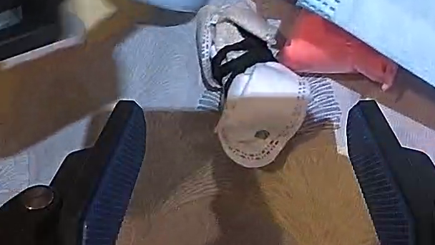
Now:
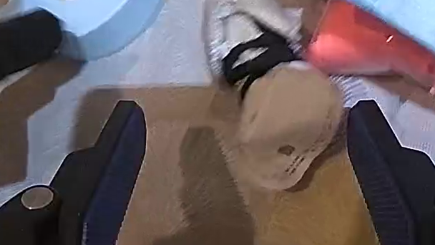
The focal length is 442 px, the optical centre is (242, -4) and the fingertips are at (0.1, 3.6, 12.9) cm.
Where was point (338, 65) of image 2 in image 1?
[308, 66]
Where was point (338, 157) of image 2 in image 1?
[308, 144]
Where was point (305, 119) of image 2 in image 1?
[278, 109]
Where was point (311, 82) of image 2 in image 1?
[285, 79]
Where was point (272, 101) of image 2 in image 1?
[251, 94]
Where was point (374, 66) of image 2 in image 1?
[338, 68]
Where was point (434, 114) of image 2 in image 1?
[391, 110]
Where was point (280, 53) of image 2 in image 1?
[260, 54]
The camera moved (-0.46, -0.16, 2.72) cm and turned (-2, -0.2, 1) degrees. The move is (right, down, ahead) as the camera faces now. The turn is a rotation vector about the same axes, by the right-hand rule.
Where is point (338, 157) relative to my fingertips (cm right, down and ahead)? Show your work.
In image 1: (308, 144)
Lens distortion: too large to triangulate
Depth by eye ≈ 12.6 cm
Right of the camera ≈ 2.9 cm
Down from the camera ≈ 4.9 cm
Offset = (right, down, depth) - fingertips = (2.9, 4.9, 12.6) - (0.1, 3.6, 12.9) = (2.8, 1.3, -0.3) cm
Between the fingers? maybe
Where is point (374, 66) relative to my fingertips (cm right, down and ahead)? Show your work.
In image 1: (338, 68)
Lens distortion: too large to triangulate
Depth by eye ≈ 12.2 cm
Right of the camera ≈ 3.8 cm
Down from the camera ≈ 2.0 cm
Offset = (right, down, depth) - fingertips = (3.8, 2.0, 12.2) - (0.1, 3.6, 12.9) = (3.7, -1.6, -0.7) cm
Between the fingers? maybe
